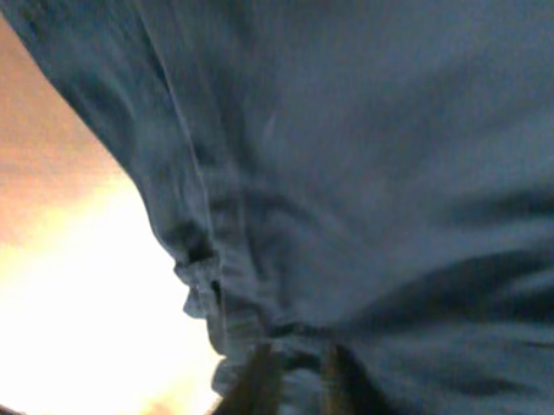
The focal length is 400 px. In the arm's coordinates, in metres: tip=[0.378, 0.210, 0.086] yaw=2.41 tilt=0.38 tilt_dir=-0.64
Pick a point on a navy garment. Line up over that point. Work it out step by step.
Navy garment: pixel (406, 160)
Spot straight below the gripper: (370, 231)
Gap right in the image ~ 0.011 m
Gap up in the image ~ 0.030 m
Image right, in the arm's axes = (cos(yaw), sin(yaw)) = (cos(2.41), sin(2.41)) = (-0.744, 0.668)
Image up, in the arm's axes = (-sin(yaw), cos(yaw)) = (-0.668, -0.744)
Move = gap right * image right + gap up * image up = 0.011 * (-0.744, 0.668) + 0.030 * (-0.668, -0.744) = (-0.028, -0.015) m
New position = tip + move = (0.378, 0.210) + (-0.028, -0.015) = (0.350, 0.195) m
Distance to move = sqrt((-0.028)**2 + (-0.015)**2) = 0.032 m
Lined up before moving (within 0.02 m)? 0.032 >= 0.02, so no
